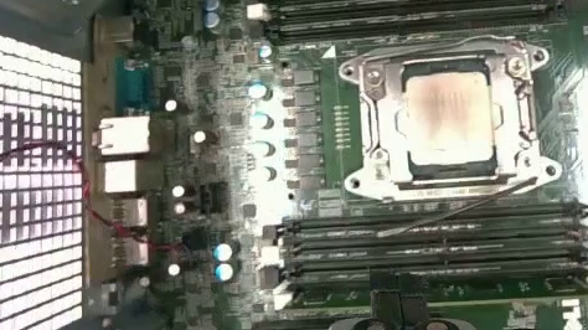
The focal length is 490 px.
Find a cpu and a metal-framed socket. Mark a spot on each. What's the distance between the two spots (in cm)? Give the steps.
Cpu: at (445, 118), depth ~ 23.7 cm
Metal-framed socket: at (375, 127), depth ~ 24.2 cm
Gap in the image plane ~ 3.4 cm
Depth gap = 24.2 - 23.7 = 0.5 cm
Total distance = sqrt(gap in the image plane**2 + depth gap**2) = sqrt(3.4**2 + 0.5**2) = 3.4 cm
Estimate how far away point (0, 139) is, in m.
0.174
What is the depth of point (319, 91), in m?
0.251
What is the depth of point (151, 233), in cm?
23.9
